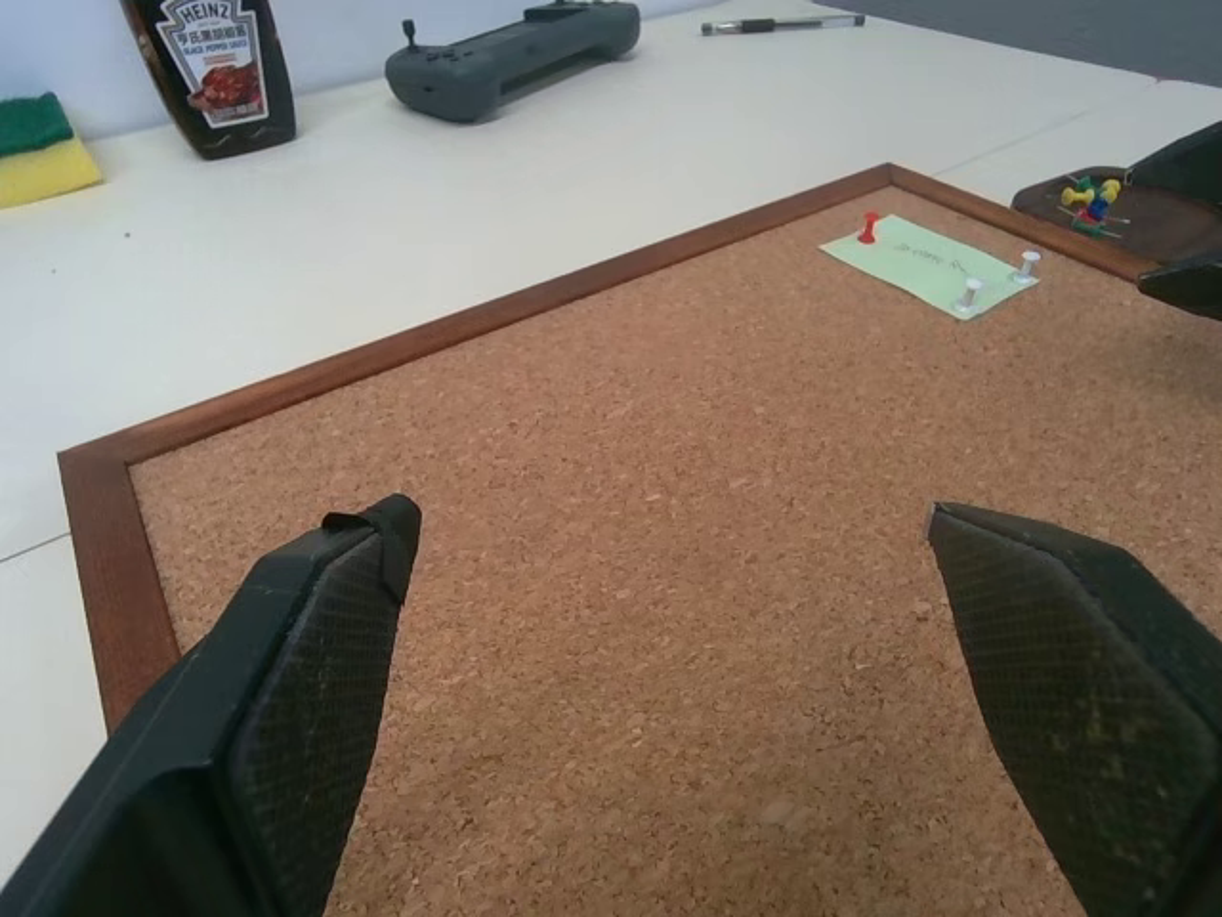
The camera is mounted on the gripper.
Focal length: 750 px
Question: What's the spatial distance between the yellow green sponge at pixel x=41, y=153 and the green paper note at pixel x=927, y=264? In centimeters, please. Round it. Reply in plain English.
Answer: approx 54 cm

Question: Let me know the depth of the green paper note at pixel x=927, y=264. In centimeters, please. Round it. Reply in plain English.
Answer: It's about 32 cm away.

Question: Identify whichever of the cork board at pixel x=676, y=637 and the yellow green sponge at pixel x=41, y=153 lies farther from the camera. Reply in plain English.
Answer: The yellow green sponge is further.

